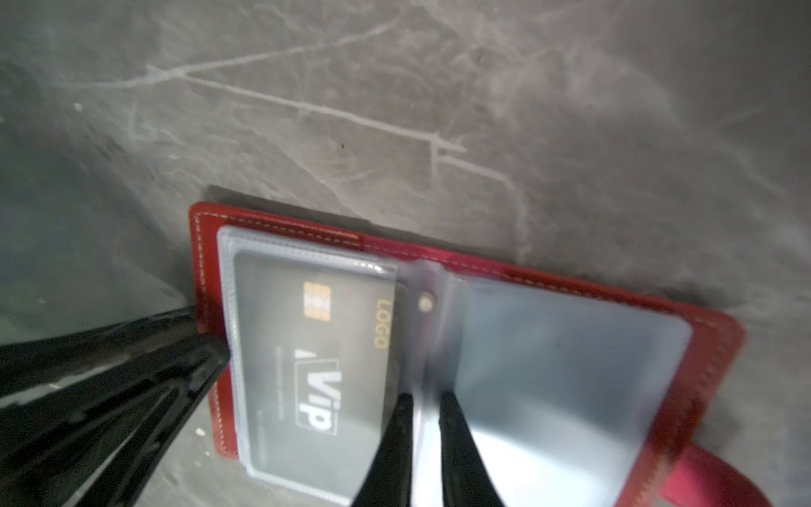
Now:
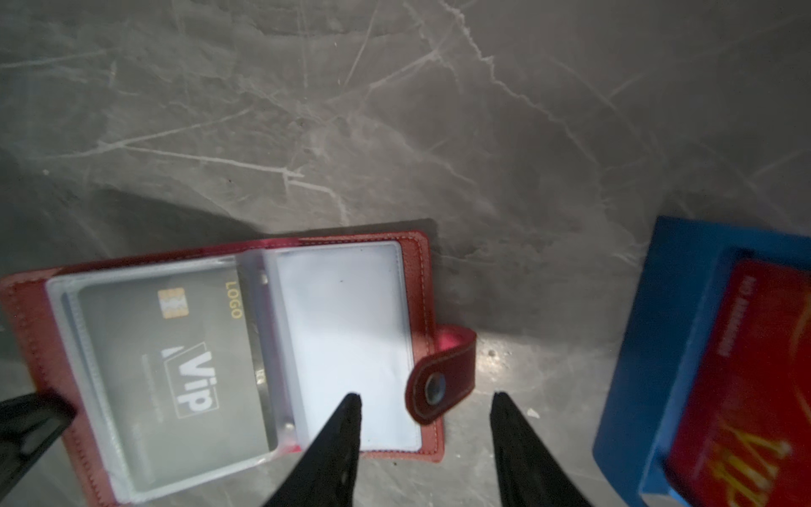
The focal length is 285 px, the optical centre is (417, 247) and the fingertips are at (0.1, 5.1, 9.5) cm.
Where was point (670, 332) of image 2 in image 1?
out of view
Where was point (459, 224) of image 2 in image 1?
[728, 260]
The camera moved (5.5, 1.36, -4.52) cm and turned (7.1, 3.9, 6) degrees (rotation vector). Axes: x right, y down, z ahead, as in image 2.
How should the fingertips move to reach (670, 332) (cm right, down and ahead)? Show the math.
Match in image 1: out of view, so can't triangulate
Estimated depth ≈ 10.5 cm
Right of the camera ≈ 9.3 cm
Down from the camera ≈ 2.9 cm
Offset = (right, down, depth) - fingertips = (9.3, 2.9, 10.5) - (0.1, 5.1, 9.5) = (9.2, -2.2, 1.0) cm
Between the fingers? no
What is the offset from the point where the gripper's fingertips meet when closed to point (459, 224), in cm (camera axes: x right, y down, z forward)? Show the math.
Match in image 1: (728, 260)
Lens distortion: small
Corrected for the turn = (728, 260) rotated by (-7.1, -3.9, -6) degrees = (692, 264)
Parallax in x = 692 - 459 = 233 px
Pixels from centre = 692 - 417 = 275 px
Depth = (focal length · move right - pixels from centre · move ahead) / parallax = (285 · 5.5 - 275 · (-4.52)) / 233 = (1567.5 - (-1243)) / 233 = 2810.5 / 233 = 12.1 cm
Right of the camera = (x - centre x) · depth / focal length = (459 - 417) · 12.1 / 285 = 1.8 cm
Down from the camera = (y - centre y) · depth / focal length = (224 - 247) · 12.1 / 285 = -1.0 cm
Offset = (right, down, depth) - fingertips = (1.8, -1.0, 12.1) - (0.1, 5.1, 9.5) = (1.7, -6.1, 2.6) cm
Between the fingers? no
